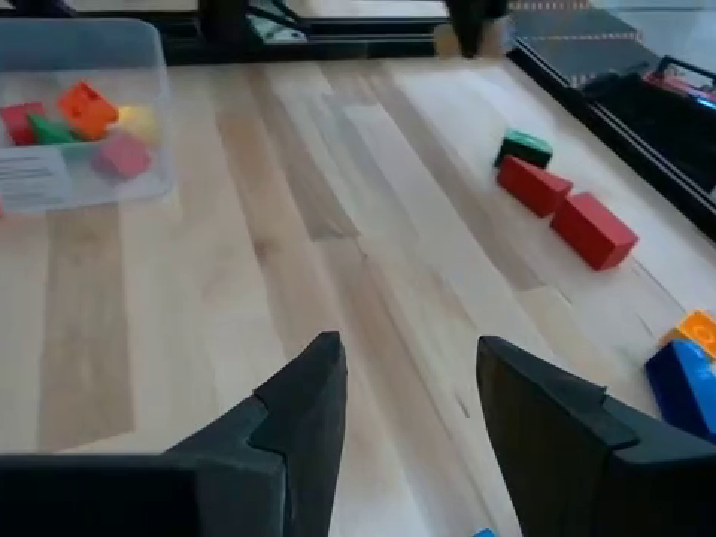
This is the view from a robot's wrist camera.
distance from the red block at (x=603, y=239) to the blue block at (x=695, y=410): 15 centimetres.
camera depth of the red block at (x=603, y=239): 38 centimetres.
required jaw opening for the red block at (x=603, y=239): 4 centimetres.
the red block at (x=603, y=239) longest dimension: 6 centimetres.
